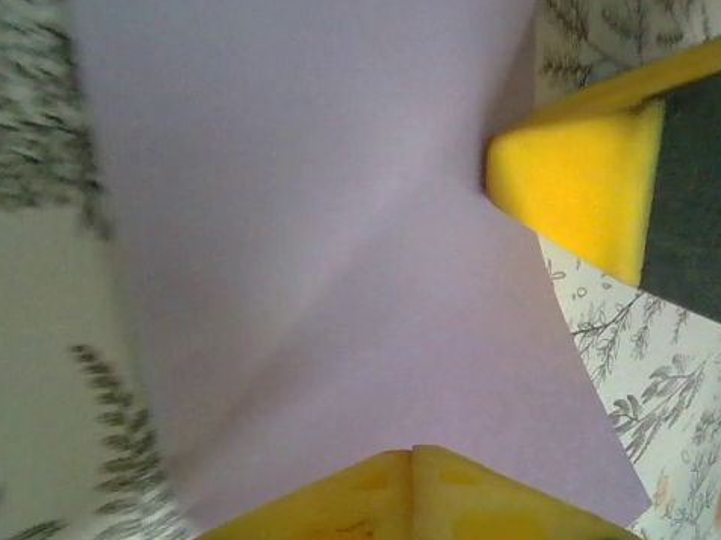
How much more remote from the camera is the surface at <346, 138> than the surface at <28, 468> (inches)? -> 0.8
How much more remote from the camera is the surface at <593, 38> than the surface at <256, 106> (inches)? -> 2.0
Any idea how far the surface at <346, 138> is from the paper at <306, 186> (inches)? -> 0.5
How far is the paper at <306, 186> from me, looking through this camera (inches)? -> 4.1
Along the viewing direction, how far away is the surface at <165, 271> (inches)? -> 3.6
